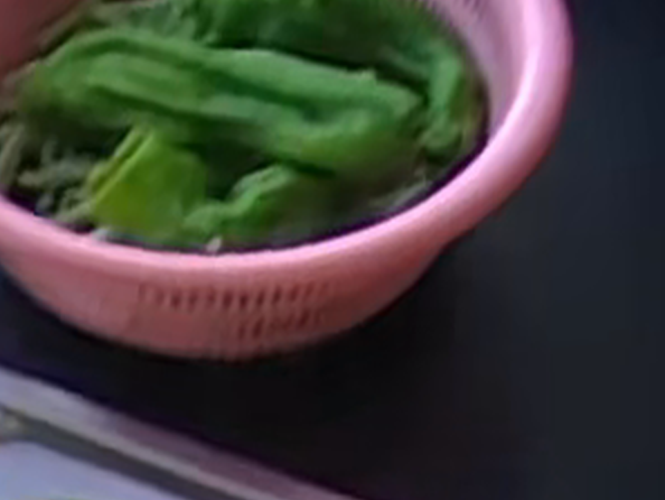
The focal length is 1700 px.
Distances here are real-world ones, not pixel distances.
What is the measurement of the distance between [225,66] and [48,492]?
176mm

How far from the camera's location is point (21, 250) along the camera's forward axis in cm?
58.9

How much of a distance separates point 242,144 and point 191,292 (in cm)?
6.6

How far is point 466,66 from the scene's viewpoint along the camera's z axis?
0.685 m

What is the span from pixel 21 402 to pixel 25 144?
0.102 metres

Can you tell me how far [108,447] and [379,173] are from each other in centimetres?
15.0

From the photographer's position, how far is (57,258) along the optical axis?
58.5cm

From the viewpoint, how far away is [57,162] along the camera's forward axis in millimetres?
673

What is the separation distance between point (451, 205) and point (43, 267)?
144 mm

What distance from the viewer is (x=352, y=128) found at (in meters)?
0.591

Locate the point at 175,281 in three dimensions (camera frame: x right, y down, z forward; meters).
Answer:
(-0.053, 0.011, 0.576)

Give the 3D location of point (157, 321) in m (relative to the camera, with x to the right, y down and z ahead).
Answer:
(-0.063, 0.026, 0.609)

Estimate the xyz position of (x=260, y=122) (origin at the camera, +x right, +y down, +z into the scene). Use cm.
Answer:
(-2.6, -4.6, 61.2)

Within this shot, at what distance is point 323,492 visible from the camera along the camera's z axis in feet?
2.070

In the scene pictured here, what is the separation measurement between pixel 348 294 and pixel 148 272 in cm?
7.8

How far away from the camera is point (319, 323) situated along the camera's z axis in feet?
2.066

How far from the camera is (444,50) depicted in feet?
2.244

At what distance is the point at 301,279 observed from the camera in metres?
0.576
